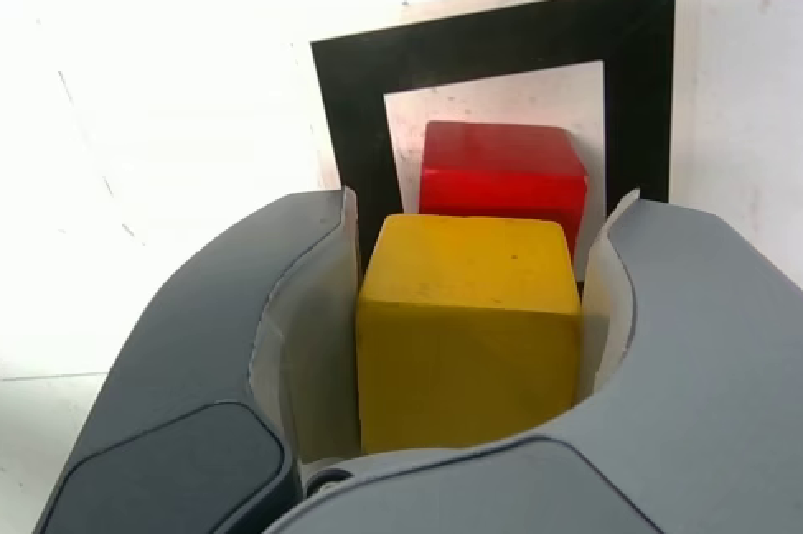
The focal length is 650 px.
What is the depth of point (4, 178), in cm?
21.7
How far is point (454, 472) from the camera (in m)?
0.061
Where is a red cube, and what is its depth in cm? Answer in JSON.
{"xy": [505, 170], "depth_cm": 15.6}
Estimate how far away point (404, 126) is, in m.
0.191
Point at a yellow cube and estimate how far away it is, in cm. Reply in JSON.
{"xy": [467, 330], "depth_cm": 11.3}
